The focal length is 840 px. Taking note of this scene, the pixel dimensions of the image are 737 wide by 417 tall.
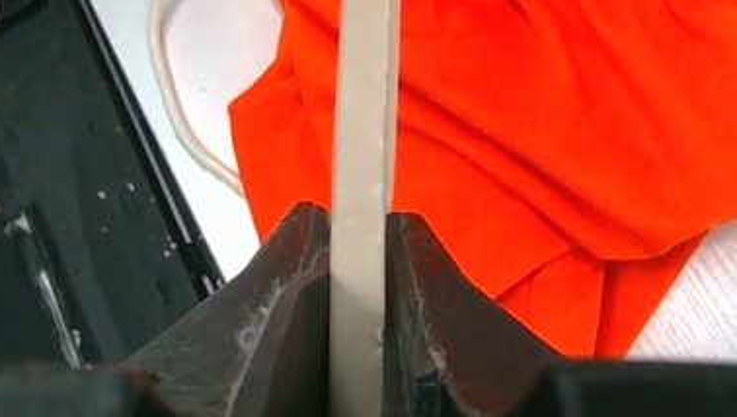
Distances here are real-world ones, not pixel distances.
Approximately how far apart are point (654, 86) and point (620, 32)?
0.084 ft

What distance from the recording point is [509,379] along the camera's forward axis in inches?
2.96

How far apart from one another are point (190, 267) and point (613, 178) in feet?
0.620

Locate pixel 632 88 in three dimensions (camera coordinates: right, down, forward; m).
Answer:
(0.099, -0.045, 0.310)

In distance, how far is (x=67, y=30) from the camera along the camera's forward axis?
417mm

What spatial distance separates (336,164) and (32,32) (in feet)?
1.188

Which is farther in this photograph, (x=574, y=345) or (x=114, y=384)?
(x=574, y=345)

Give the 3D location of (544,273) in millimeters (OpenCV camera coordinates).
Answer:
(65, 24, 316)

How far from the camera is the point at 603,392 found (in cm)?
3.4

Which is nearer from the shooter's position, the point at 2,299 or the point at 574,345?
the point at 574,345

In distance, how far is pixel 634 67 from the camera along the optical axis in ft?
1.017

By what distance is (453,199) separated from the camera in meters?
0.318

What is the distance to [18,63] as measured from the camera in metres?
0.418

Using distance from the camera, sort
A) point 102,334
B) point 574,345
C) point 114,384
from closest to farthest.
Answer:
point 114,384 < point 574,345 < point 102,334

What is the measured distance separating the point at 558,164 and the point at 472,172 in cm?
3.5

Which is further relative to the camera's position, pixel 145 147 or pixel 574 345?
pixel 145 147

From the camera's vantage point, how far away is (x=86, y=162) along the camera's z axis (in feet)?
1.308

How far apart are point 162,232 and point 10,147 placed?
0.310ft

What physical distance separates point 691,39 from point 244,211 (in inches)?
7.84

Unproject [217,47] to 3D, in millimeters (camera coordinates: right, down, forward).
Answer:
(-72, -77, 398)

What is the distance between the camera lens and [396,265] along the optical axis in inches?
4.42

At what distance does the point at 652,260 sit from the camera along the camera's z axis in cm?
32.0

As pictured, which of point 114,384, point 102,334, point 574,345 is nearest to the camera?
point 114,384
